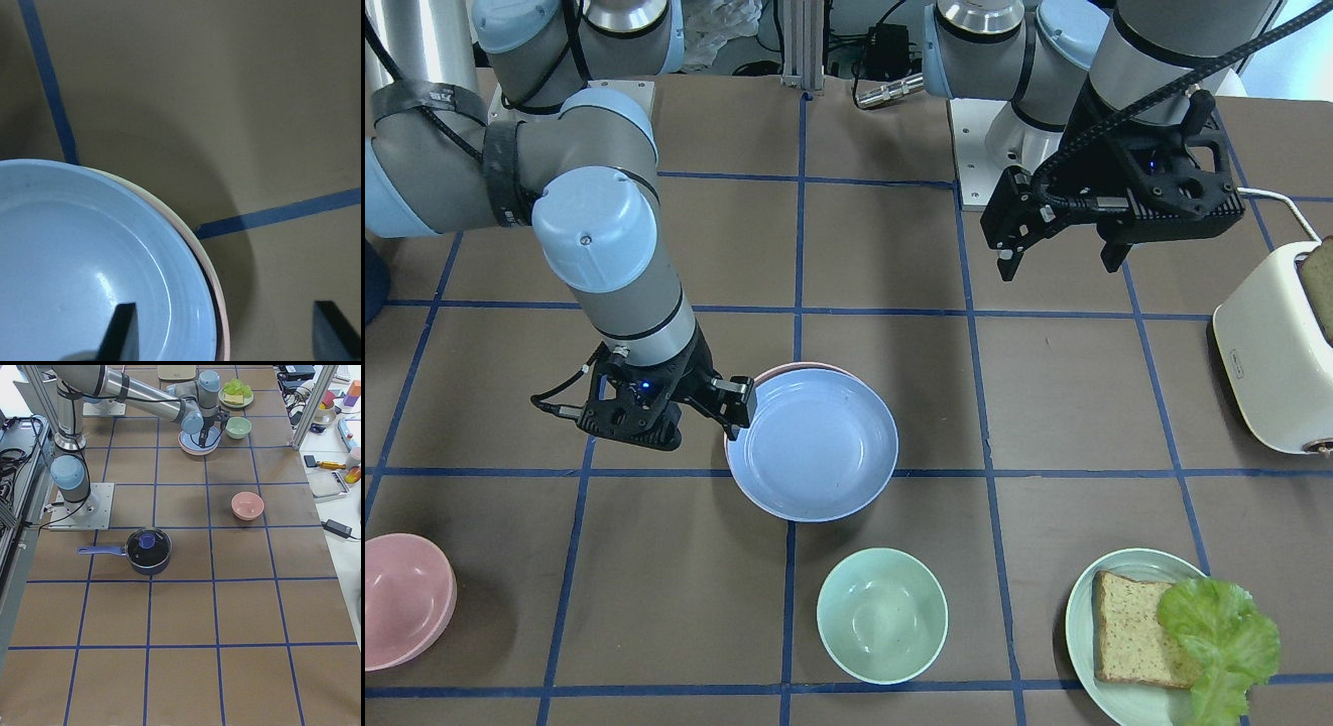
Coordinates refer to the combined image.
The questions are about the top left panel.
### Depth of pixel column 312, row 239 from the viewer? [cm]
Looks like 25.5 centimeters.

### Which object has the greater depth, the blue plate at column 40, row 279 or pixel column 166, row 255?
Looks like the blue plate at column 40, row 279.

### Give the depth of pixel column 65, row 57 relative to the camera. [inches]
10.3 inches.

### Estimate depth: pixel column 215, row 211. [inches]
Estimated at 10.3 inches.

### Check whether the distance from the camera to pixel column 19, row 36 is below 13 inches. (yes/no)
yes

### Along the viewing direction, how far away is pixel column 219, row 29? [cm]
The depth is 24.3 centimeters.

